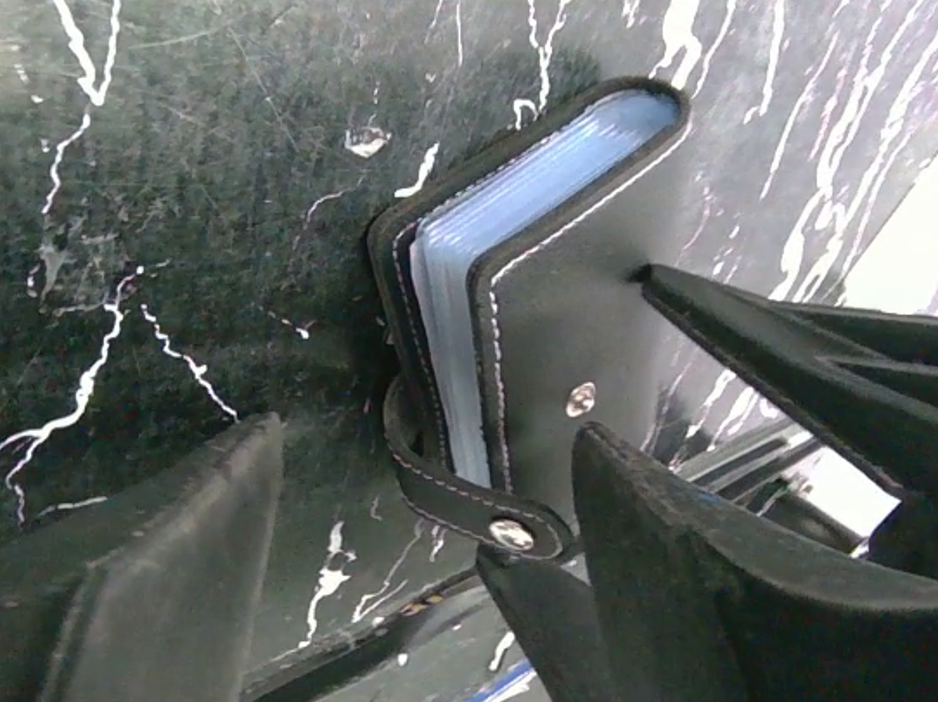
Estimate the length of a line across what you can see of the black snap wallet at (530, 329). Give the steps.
Actual size ≈ 8.8 cm
Edges: (527, 128), (535, 557)
Size in pixels = √((535 − 527)² + (557 − 128)²) = 429 px
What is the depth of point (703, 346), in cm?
15.1
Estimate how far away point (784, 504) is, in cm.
45.2
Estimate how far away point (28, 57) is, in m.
0.090
